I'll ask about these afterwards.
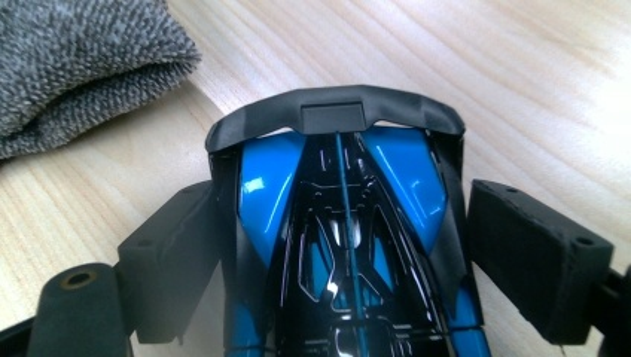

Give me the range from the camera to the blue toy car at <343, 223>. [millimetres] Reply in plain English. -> The blue toy car at <343, 223> sits about 71 mm away.
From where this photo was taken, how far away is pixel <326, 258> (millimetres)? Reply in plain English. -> The depth is 69 mm.
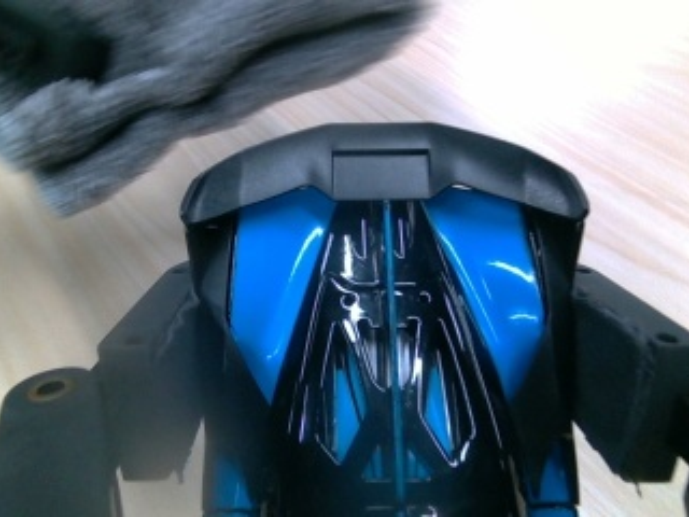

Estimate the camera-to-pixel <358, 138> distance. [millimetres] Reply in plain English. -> The camera is 75 mm from pixel <358, 138>.
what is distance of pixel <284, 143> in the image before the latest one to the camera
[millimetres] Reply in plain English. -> Around 77 mm.
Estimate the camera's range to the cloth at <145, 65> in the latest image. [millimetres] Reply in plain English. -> It's 131 mm away.
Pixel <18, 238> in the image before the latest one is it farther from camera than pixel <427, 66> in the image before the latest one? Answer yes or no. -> no
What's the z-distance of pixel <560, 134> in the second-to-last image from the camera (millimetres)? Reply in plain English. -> Its depth is about 123 mm.
